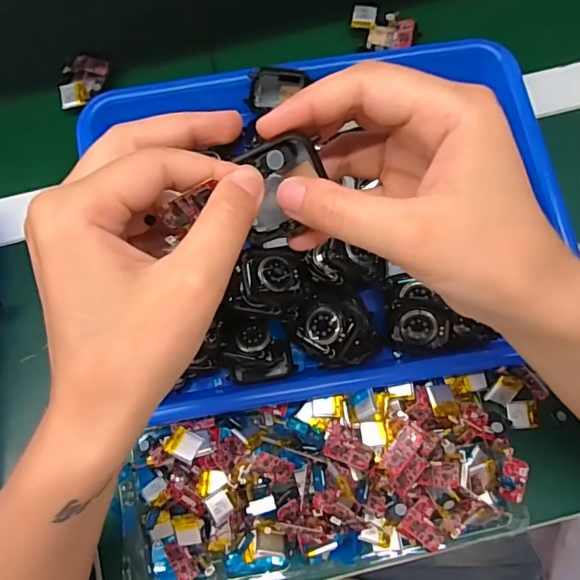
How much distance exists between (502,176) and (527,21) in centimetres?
77.7

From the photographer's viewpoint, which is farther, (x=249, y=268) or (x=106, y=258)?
(x=249, y=268)

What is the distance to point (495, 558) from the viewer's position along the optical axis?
0.488 m

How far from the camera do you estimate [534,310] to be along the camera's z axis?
0.191m

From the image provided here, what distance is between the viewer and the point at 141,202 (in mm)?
175

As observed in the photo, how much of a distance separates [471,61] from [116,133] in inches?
12.60

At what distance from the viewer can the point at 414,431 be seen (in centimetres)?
30.5

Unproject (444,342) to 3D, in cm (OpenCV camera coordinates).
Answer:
(10.1, 3.6, 33.2)

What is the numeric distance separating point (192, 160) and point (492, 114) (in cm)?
10.7

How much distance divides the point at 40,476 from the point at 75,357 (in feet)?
0.193

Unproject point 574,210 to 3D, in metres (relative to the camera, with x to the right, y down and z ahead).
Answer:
(0.232, -0.062, 0.431)

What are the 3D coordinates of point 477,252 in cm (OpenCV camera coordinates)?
(6.6, -1.2, 18.2)

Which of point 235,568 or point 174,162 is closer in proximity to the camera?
point 174,162

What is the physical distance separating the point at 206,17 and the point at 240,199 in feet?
3.345

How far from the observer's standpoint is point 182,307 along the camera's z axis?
16.3 cm

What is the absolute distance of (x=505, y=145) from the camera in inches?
7.51

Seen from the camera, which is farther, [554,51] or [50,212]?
[554,51]

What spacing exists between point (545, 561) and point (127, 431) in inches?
27.45

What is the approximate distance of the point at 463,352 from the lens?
0.332 meters

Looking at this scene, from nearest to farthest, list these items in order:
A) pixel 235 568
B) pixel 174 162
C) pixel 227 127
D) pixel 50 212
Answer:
1. pixel 50 212
2. pixel 174 162
3. pixel 227 127
4. pixel 235 568

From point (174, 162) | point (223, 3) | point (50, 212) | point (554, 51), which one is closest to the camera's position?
point (50, 212)

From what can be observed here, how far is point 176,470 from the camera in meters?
0.318

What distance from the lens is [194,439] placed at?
312mm
